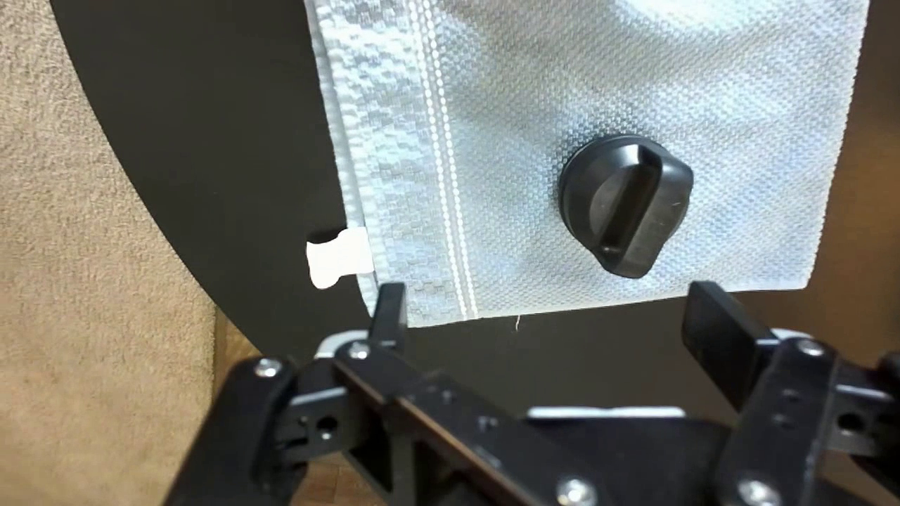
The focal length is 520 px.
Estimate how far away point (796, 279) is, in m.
0.397
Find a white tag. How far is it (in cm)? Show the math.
Pixel: (337, 260)
Edges: (309, 267), (370, 247)
Apparent size = √((370 - 309)² + (267 - 247)²) = 64 px
Actual size ≈ 4.6 cm
Distance from the camera = focal length × actual size / apparent size = 520 × 4.6 / 64 = 37.4 cm
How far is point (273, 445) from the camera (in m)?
0.091
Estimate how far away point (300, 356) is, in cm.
41.0
